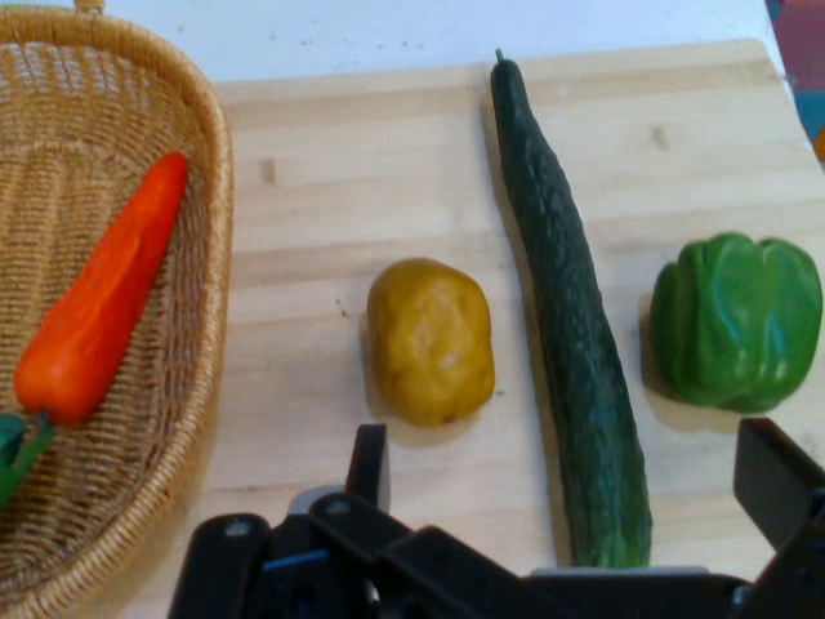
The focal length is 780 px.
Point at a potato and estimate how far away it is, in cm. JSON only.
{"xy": [429, 341], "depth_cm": 36.9}
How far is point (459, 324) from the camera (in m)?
0.38
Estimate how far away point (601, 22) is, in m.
0.56
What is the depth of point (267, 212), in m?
0.47
